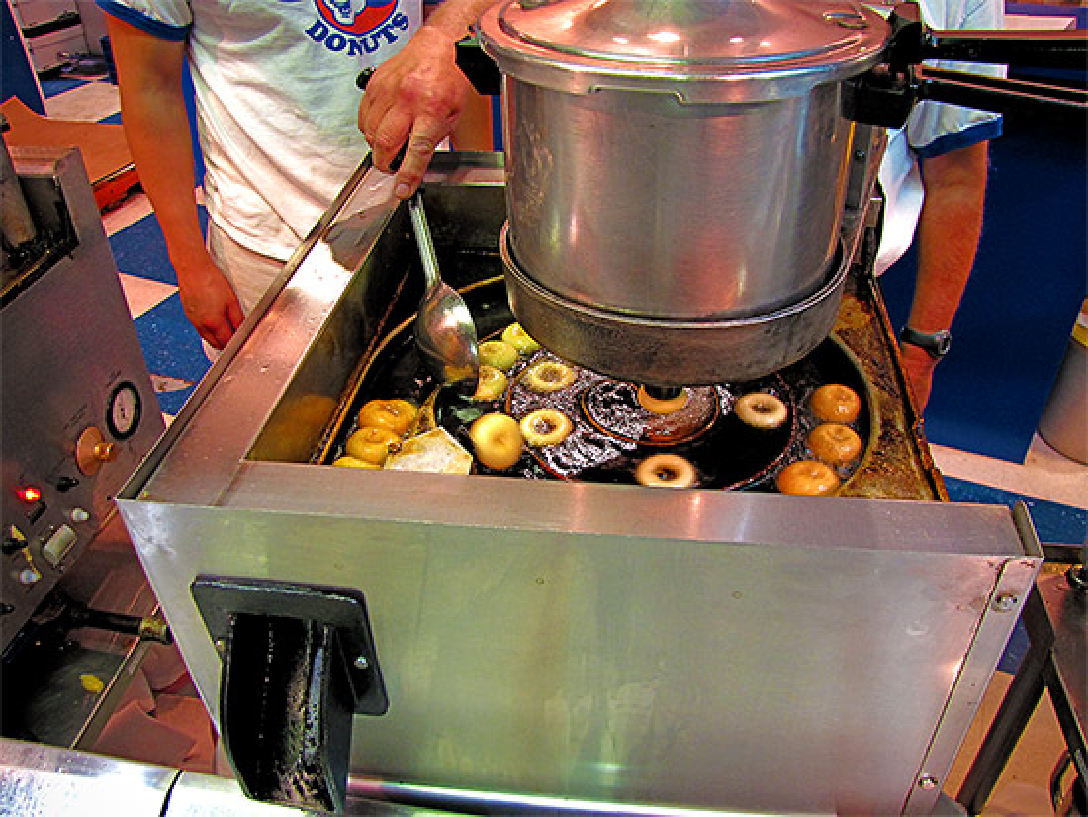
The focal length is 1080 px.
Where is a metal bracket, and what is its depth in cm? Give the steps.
Pixel: (291, 683)
Endpoints: (272, 582), (313, 808)
Apparent span = sqrt((313 - 272)**2 + (808 - 582)**2) = 230 px
Actual span ~ 17.2 cm
Depth = focal length * actual span / apparent span = 1080 * 17.2 / 230 = 80.8 cm
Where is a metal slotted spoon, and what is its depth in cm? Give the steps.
Pixel: (442, 315)
Endpoints: (414, 194), (463, 388)
Apparent span = sqrt((463 - 414)**2 + (388 - 194)**2) = 200 px
Actual span ~ 19.6 cm
Depth = focal length * actual span / apparent span = 1080 * 19.6 / 200 = 105.8 cm
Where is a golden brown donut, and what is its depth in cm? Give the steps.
Pixel: (808, 477)
Endpoints: (778, 479), (837, 477)
Apparent span = sqrt((837 - 778)**2 + (479 - 477)**2) = 59 px
Actual span ~ 5.5 cm
Depth = focal length * actual span / apparent span = 1080 * 5.5 / 59 = 100.7 cm
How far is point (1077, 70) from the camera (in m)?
0.686
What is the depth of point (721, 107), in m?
0.712
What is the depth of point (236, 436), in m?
0.850
